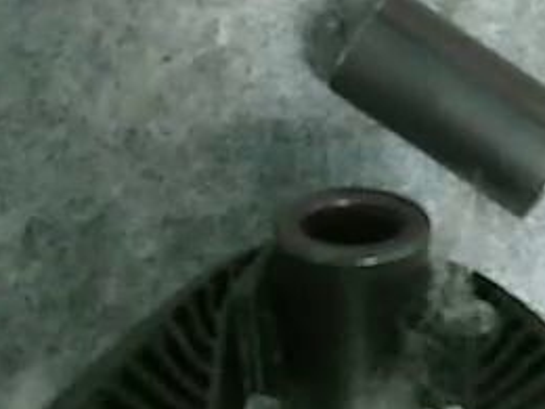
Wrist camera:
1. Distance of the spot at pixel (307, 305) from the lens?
Approx. 10.6 centimeters.
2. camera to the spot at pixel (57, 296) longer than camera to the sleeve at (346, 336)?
Yes.
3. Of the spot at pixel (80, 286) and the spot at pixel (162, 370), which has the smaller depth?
The spot at pixel (162, 370).
